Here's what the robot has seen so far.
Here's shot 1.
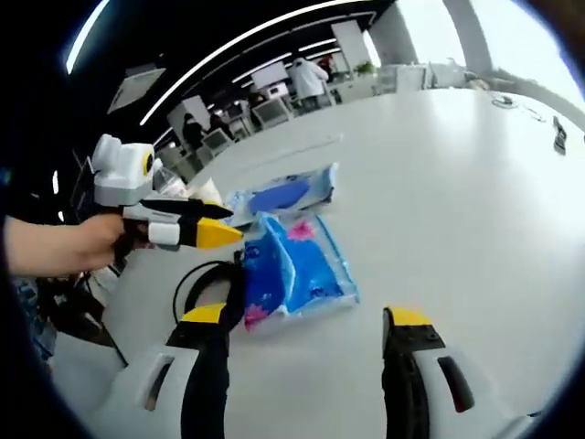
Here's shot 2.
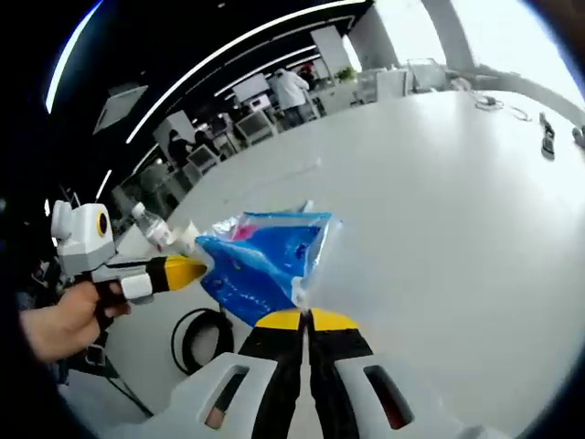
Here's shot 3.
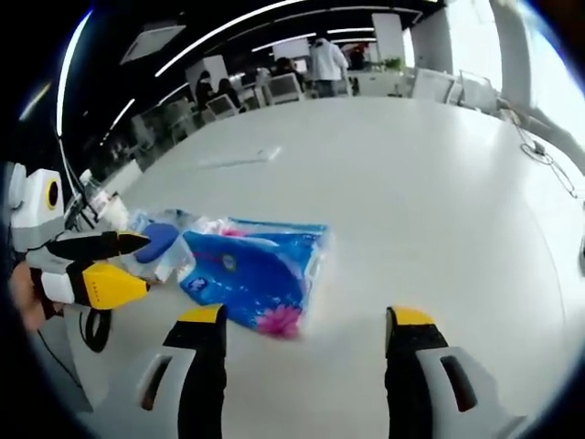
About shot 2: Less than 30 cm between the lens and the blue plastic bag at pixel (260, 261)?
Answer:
yep
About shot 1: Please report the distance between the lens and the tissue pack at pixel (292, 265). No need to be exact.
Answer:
around 17 cm
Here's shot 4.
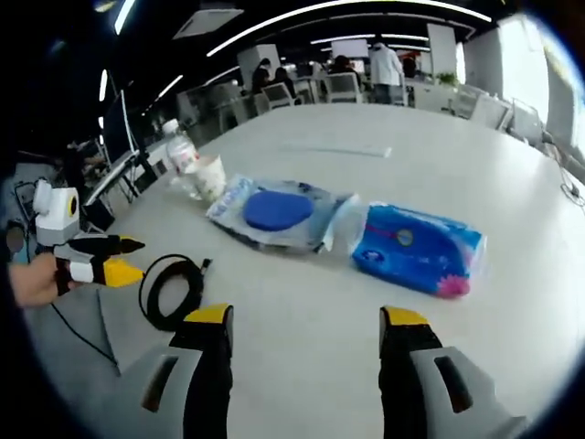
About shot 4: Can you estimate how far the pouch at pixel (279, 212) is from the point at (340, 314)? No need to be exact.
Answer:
around 16 cm
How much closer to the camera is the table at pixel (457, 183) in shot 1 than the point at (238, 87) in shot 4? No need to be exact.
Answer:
365 cm
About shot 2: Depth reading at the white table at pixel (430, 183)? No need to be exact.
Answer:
around 26 cm
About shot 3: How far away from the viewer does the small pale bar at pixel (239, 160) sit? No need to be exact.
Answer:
around 36 cm
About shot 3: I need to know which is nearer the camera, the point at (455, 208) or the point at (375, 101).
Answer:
the point at (455, 208)
